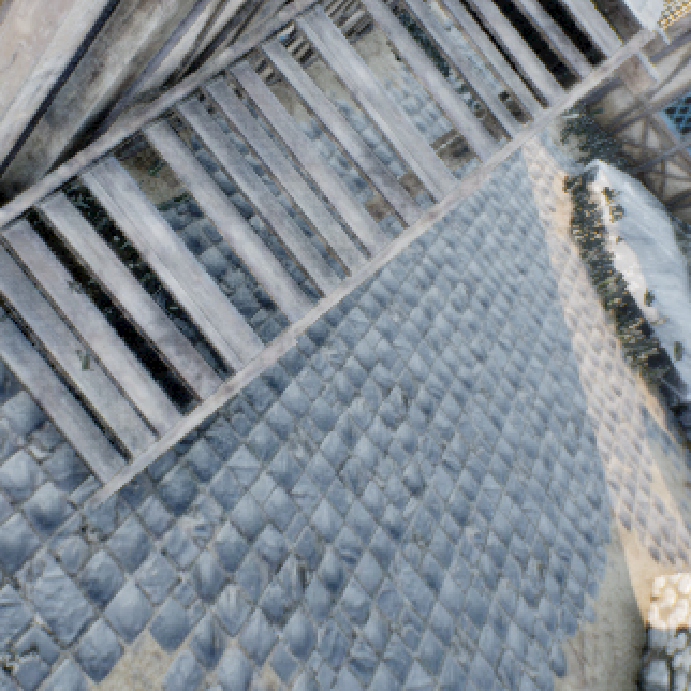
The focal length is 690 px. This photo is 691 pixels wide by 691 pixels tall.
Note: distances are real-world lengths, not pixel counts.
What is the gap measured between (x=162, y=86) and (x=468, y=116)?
2170 mm

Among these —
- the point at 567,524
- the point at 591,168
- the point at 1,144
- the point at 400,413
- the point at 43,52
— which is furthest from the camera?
the point at 591,168

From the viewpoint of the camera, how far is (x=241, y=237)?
4.37m

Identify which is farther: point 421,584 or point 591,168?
point 591,168

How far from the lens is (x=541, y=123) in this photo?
4924 millimetres

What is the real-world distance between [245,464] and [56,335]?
5.44 feet

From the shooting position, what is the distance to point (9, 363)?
13.1 ft

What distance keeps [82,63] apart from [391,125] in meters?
2.12

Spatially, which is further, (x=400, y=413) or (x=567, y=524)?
(x=567, y=524)

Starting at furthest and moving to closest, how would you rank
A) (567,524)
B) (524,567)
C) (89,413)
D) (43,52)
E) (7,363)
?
(567,524)
(524,567)
(89,413)
(7,363)
(43,52)

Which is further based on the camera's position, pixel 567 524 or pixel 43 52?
pixel 567 524

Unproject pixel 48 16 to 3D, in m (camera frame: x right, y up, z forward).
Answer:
(-1.35, 1.49, 2.79)

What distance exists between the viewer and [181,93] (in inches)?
164

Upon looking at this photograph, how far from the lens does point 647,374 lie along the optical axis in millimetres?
10118

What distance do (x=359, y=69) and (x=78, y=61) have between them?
6.46 ft

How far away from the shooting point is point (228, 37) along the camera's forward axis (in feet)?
14.2

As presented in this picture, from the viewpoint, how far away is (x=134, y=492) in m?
4.36

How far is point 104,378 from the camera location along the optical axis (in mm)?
4203

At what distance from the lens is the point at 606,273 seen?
10.4 m

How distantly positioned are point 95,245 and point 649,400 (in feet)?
27.2

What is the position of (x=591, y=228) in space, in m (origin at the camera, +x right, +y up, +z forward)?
(3.65, 1.85, 10.69)

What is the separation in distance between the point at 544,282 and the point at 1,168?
7.13 meters

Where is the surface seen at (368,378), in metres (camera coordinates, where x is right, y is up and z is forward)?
(0.16, -0.24, 6.27)
